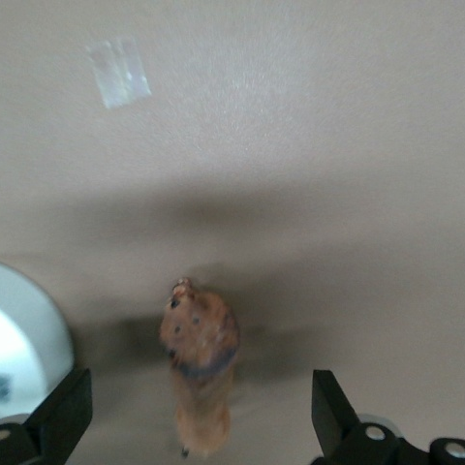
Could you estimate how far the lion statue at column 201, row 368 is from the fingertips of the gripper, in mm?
24 millimetres.
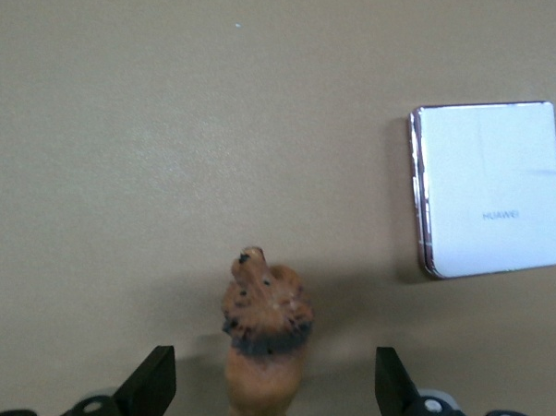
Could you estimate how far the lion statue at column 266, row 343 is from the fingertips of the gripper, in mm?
53 millimetres.
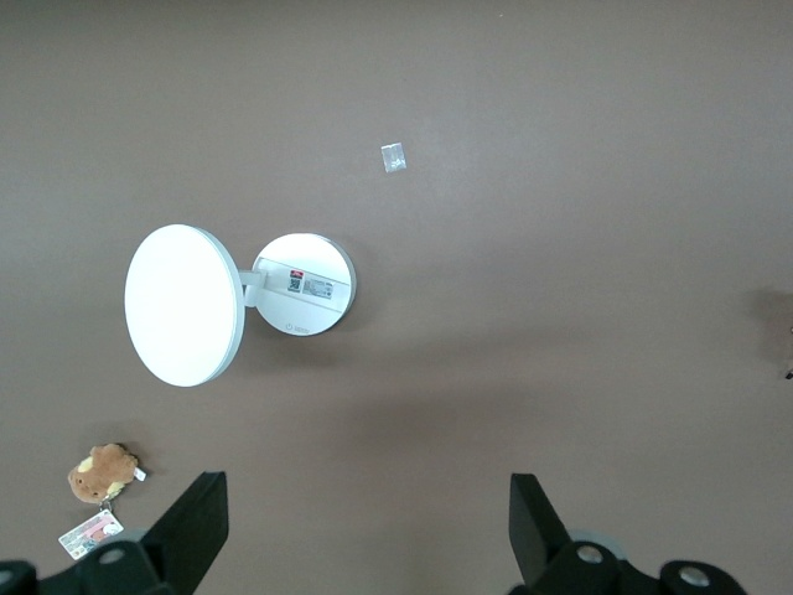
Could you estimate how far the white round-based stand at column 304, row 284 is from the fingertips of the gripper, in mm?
409 millimetres.
